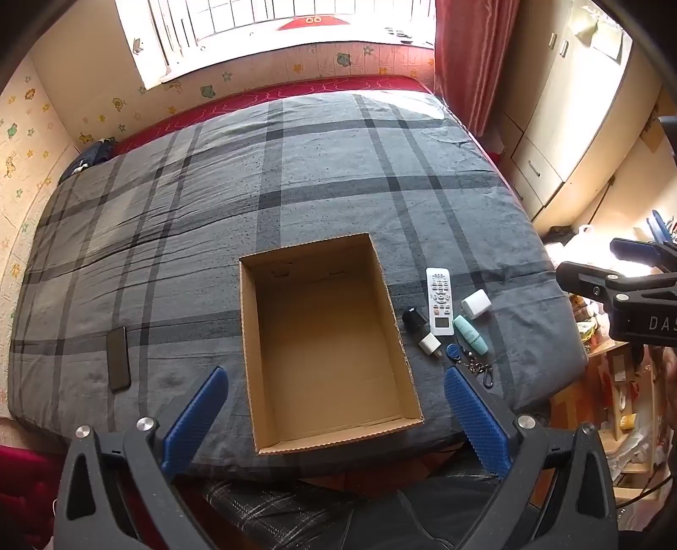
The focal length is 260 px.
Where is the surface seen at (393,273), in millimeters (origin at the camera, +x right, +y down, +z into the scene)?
(116, -37, 498)

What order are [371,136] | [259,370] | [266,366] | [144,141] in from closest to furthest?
1. [259,370]
2. [266,366]
3. [371,136]
4. [144,141]

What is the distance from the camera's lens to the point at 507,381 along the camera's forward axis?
39.3 cm

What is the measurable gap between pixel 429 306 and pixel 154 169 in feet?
3.18

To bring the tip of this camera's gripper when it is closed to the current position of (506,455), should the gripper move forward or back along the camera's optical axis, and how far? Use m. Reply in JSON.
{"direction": "back", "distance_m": 0.072}

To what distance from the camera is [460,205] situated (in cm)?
56.8

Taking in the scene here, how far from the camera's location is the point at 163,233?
0.58 m

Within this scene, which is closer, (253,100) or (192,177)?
(192,177)

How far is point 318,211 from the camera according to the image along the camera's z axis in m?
0.57

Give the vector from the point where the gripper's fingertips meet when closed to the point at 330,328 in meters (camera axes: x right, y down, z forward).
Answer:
(-0.007, 0.027, 0.329)

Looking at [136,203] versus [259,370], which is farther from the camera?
[136,203]

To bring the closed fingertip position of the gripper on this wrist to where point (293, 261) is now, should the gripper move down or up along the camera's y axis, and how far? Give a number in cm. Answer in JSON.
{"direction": "up", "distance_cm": 8.7}

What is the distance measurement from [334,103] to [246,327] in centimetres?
84.0

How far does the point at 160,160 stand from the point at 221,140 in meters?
0.26

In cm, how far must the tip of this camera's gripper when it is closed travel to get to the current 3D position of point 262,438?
25.7

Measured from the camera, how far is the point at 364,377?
421 millimetres

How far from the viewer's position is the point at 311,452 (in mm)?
373

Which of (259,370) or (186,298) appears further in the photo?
(186,298)

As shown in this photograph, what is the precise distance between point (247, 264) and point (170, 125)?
112.4cm

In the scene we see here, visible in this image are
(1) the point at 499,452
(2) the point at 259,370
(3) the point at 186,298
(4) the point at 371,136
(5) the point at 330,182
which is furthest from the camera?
(4) the point at 371,136

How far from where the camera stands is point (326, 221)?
55.8 cm

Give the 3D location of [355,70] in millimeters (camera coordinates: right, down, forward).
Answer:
(106, -1124, 958)

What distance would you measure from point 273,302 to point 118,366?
41.1 centimetres

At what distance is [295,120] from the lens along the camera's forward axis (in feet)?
2.37

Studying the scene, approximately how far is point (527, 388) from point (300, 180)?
27.71 inches

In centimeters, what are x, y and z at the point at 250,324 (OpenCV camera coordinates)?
(-12.4, 4.6, 37.1)

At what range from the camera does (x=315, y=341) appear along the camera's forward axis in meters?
0.45
